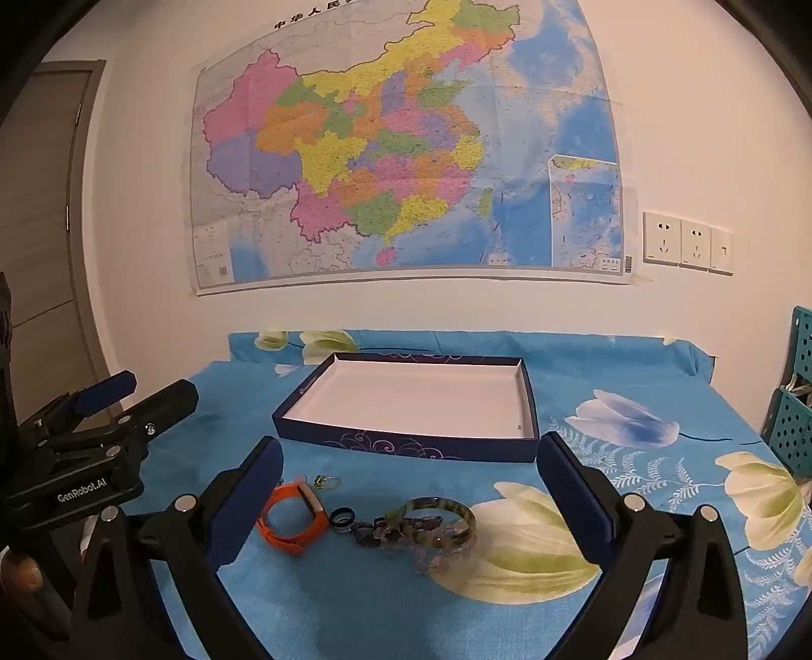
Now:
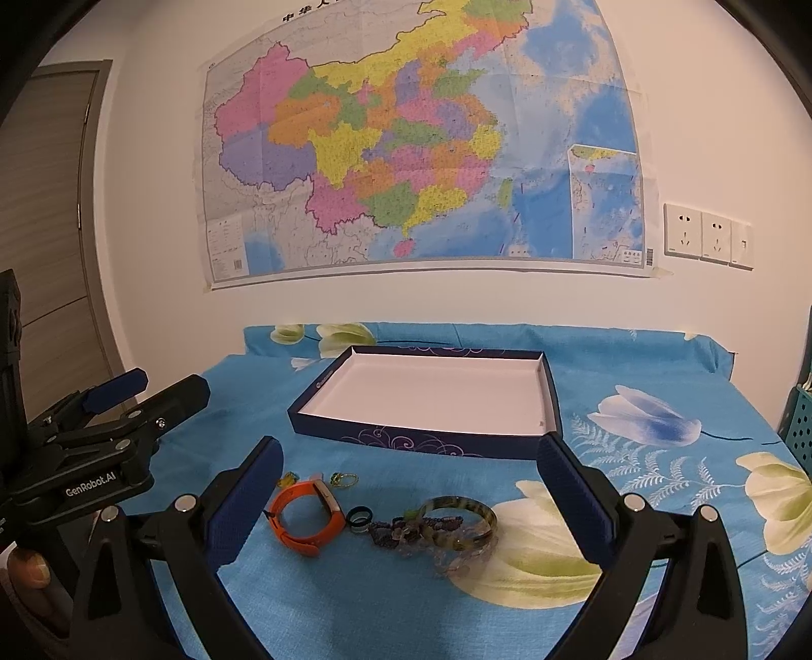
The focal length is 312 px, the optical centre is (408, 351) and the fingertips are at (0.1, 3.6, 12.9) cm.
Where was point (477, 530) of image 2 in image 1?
[456, 529]
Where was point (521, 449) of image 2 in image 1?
[499, 451]
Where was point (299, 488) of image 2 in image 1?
[284, 490]
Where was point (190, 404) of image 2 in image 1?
[179, 409]
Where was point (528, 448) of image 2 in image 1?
[506, 450]
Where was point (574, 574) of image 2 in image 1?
[552, 571]
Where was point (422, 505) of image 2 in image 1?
[402, 506]
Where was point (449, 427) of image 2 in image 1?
[429, 431]
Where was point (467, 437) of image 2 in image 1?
[446, 440]
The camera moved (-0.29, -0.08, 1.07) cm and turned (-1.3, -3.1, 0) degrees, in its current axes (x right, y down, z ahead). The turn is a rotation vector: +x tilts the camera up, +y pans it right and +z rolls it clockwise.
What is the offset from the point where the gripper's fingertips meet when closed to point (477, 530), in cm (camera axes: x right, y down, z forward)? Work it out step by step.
Same point in image 1: (456, 529)
Lens distortion: too large to triangulate
Depth by eye ≈ 21.1 cm
Right of the camera ≈ 5.4 cm
Down from the camera ≈ 14.0 cm
From the fingertips = (right, down, depth) − fingertips = (5.4, 14.0, 21.1) − (0.1, 3.6, 12.9) = (5.3, 10.4, 8.2) cm
Between the fingers? no
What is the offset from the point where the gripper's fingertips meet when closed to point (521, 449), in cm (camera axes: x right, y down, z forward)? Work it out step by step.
Same point in image 1: (499, 451)
Lens distortion: small
Corrected for the turn = (499, 451) rotated by (1.3, 3.1, 0) degrees = (517, 445)
Parallax in x = 517 − 521 = -4 px, too small to triangulate
Depth by eye ≈ 27.0 cm
Right of the camera ≈ 10.7 cm
Down from the camera ≈ 9.2 cm
From the fingertips = (right, down, depth) − fingertips = (10.7, 9.2, 27.0) − (0.1, 3.6, 12.9) = (10.6, 5.6, 14.1) cm
Between the fingers? no
